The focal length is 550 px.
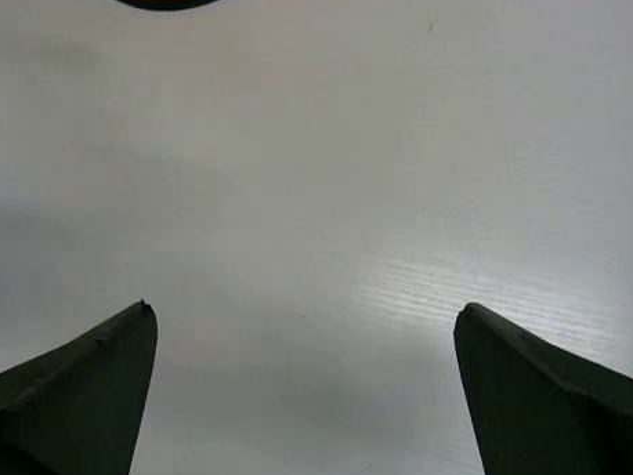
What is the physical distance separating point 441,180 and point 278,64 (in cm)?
16.3

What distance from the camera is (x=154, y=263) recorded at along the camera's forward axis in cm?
43.3

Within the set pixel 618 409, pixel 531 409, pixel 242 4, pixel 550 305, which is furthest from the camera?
pixel 242 4

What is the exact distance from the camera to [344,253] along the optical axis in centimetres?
40.7

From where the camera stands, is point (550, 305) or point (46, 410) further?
point (550, 305)

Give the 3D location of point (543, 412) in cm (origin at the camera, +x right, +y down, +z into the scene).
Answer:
(4.0, 3.1, 9.4)

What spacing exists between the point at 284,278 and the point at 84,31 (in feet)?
0.954

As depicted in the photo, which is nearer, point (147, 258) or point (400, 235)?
point (400, 235)

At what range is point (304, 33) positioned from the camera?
1.451 feet

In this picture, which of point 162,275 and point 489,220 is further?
point 162,275

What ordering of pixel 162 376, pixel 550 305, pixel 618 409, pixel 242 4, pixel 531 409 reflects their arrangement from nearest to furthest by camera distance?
pixel 618 409, pixel 531 409, pixel 550 305, pixel 162 376, pixel 242 4

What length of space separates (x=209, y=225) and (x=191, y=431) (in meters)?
0.157

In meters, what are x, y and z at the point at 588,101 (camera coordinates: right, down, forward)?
(0.197, -0.099, 0.393)

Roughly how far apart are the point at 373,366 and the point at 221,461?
133 millimetres

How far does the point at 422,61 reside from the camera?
1.379 ft

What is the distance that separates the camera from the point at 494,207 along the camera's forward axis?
393 millimetres

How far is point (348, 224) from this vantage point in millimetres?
410

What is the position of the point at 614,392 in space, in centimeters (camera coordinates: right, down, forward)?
(4.6, 2.4, 8.4)

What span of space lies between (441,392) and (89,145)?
0.347 meters

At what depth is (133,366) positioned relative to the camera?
0.421ft

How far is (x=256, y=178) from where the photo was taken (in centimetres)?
42.9

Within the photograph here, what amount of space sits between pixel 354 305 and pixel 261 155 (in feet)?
0.456

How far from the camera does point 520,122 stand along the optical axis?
1.310ft
